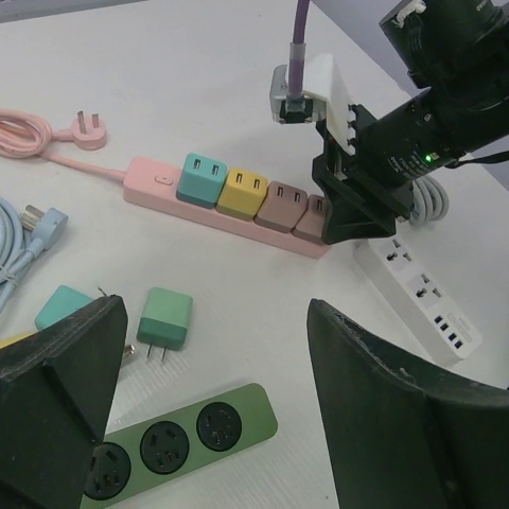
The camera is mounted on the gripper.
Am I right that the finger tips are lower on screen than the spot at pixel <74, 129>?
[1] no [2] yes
[2] yes

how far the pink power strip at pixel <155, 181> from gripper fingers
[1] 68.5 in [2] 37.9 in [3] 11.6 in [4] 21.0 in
[3] 11.6 in

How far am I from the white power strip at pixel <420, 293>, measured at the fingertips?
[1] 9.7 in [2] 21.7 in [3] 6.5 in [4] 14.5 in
[4] 14.5 in

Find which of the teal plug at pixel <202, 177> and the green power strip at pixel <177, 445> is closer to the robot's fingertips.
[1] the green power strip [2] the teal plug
[1] the green power strip

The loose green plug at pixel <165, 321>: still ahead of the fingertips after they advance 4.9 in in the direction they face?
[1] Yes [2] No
[2] No

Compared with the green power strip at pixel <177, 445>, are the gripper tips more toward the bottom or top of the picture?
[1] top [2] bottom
[1] top

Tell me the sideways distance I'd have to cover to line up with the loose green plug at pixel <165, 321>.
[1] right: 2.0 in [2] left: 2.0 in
[2] left: 2.0 in

